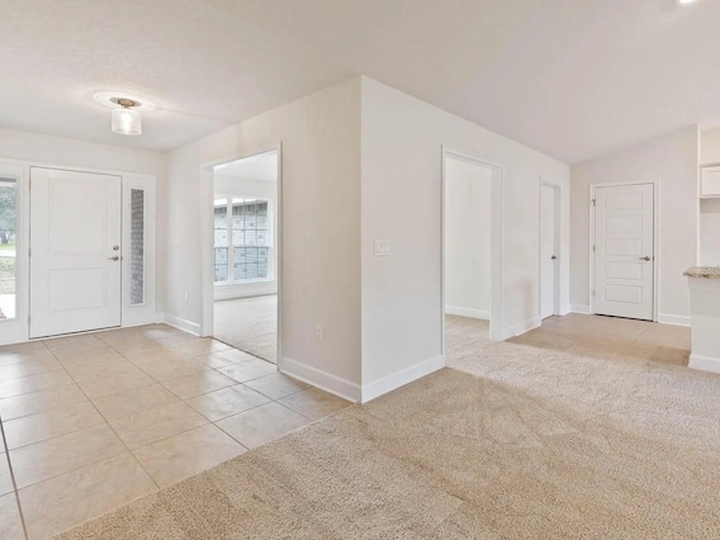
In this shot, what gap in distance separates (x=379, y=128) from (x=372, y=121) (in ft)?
0.31

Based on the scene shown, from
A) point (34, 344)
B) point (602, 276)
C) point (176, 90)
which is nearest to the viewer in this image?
point (176, 90)

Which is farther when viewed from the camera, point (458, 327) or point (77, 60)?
point (458, 327)

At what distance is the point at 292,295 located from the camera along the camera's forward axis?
358 cm

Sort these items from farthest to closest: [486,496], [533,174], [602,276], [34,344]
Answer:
[602,276], [533,174], [34,344], [486,496]

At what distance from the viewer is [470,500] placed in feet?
6.20

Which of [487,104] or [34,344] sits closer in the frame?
[487,104]

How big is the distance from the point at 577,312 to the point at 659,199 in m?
2.06

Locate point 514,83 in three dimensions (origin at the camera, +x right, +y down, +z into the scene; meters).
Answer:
(1.29, -1.57, 3.41)

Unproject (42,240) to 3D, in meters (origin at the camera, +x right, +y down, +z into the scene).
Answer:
(-3.87, -0.36, 4.70)

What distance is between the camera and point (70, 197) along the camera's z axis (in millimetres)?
4898

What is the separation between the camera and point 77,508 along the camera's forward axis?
5.88 feet

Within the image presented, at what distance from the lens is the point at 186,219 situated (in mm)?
5206

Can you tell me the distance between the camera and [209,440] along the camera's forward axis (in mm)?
2430

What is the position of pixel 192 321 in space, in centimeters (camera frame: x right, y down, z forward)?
(-220, 67, 513)

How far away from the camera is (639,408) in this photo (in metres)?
2.98

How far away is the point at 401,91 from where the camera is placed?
324 centimetres

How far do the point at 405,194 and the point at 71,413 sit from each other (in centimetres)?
299

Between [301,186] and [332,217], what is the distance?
50cm

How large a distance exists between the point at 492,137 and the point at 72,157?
5.11m

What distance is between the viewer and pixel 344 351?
3.12 m

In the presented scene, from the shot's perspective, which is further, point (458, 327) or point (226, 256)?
point (226, 256)

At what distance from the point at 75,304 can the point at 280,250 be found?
10.7 feet
